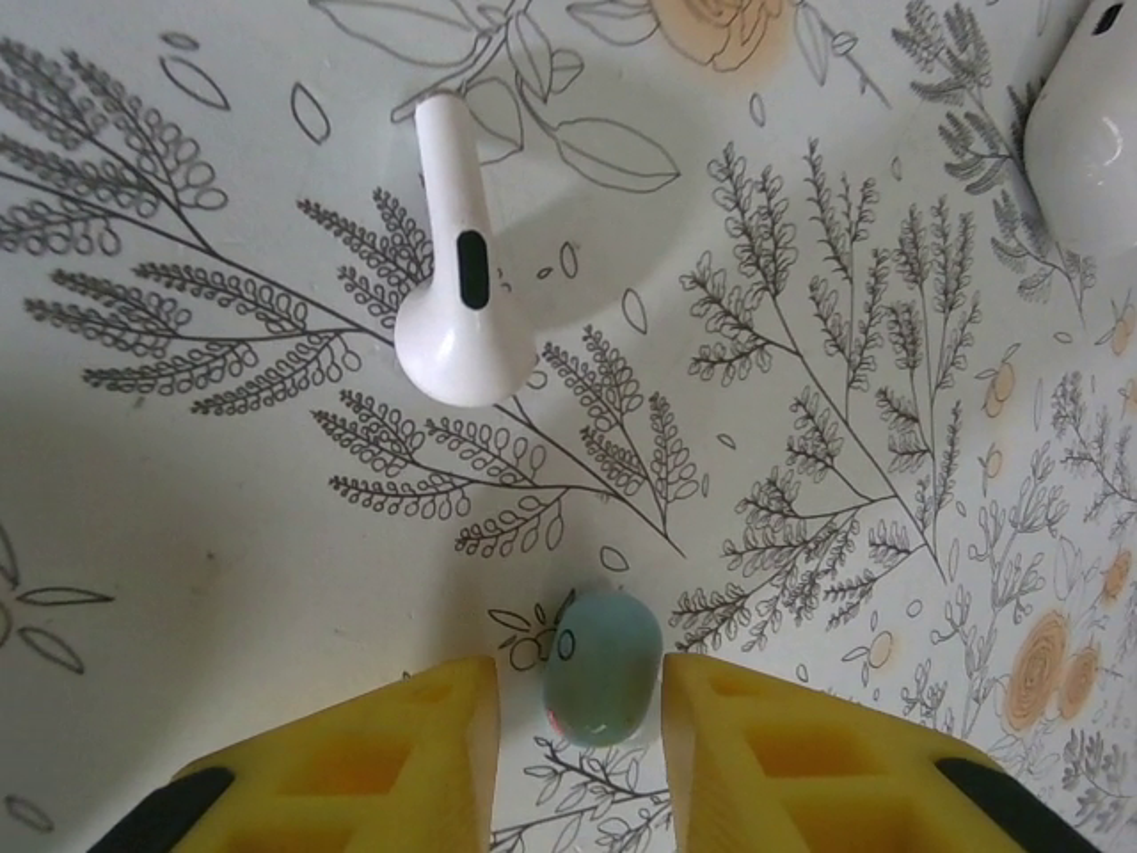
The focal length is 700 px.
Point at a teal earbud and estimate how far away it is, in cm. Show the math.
Location: (599, 667)
Edge pixels: (579, 746), (625, 592)
Size in the image = √((625 − 579)² + (746 − 592)²) = 161 px
Actual size ≈ 2.2 cm
Distance = focal length × actual size ÷ size in the image = 700 × 2.2 ÷ 161 = 9.6 cm
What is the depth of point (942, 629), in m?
0.171
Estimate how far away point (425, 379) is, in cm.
7.3
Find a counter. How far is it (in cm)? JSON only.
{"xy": [215, 534], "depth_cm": 7.3}
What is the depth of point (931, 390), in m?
0.146
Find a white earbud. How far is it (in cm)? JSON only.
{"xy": [461, 286], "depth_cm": 6.8}
